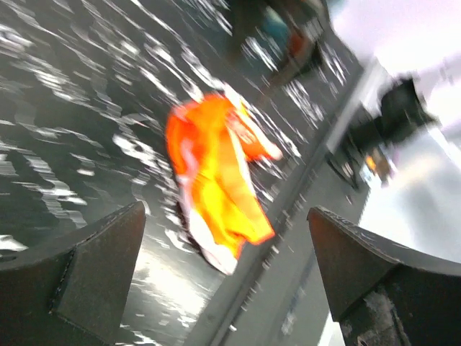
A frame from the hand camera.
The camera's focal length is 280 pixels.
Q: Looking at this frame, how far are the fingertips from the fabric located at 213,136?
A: roughly 19 cm
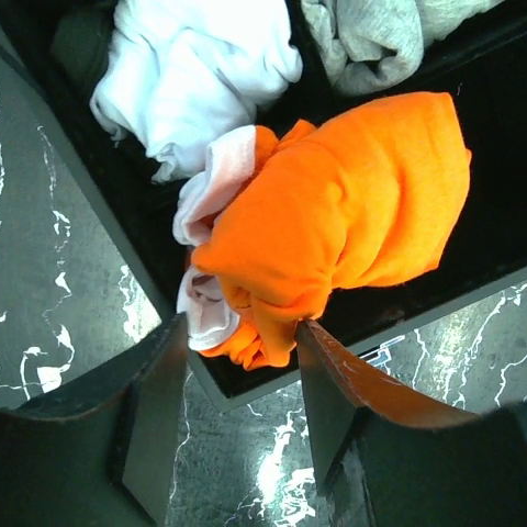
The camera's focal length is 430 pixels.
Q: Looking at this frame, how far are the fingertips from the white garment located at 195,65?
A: roughly 9 cm
